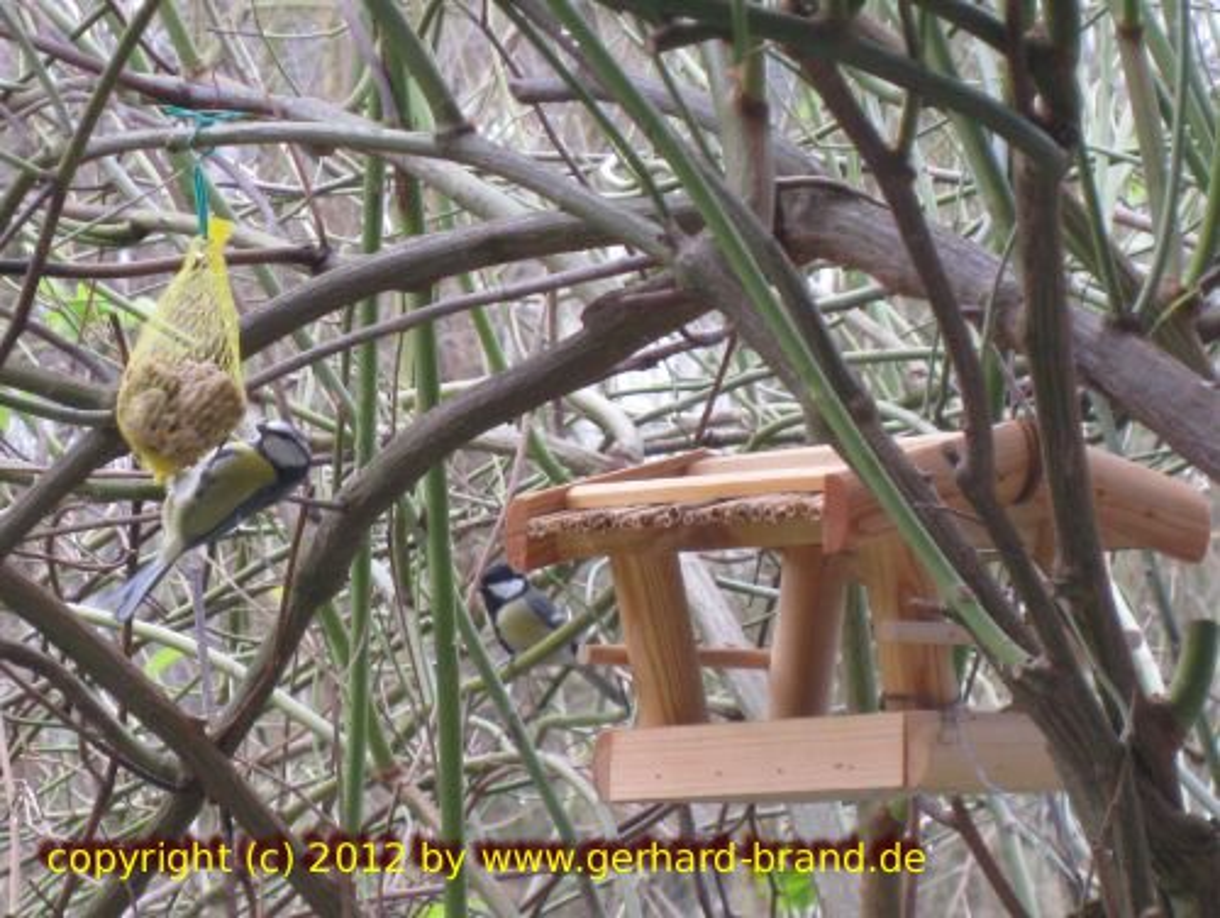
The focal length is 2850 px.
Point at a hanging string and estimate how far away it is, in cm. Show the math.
Position in the image: (201, 155)
Opposite edges: (196, 111), (203, 238)
Apparent span = √((203 − 196)² + (238 − 111)²) = 127 px
True span ≈ 7.6 cm
Distance from the camera = focal length × true span ÷ apparent span = 2850 × 7.6 ÷ 127 = 170.6 cm
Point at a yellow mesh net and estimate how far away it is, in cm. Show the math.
Position in the image: (186, 365)
Opposite edges: (159, 479), (215, 218)
Apparent span = √((215 − 159)² + (479 − 218)²) = 267 px
True span ≈ 15.3 cm
Distance from the camera = focal length × true span ÷ apparent span = 2850 × 15.3 ÷ 267 = 163.3 cm
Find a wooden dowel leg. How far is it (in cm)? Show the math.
Position in the image: (660, 638)
Opposite edges: (640, 555), (677, 721)
Apparent span = √((677 − 640)² + (721 − 555)²) = 170 px
True span ≈ 10.7 cm
Distance from the camera = focal length × true span ÷ apparent span = 2850 × 10.7 ÷ 170 = 179.4 cm
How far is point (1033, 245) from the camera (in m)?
1.293
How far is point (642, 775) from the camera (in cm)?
171.5
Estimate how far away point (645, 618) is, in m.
1.812
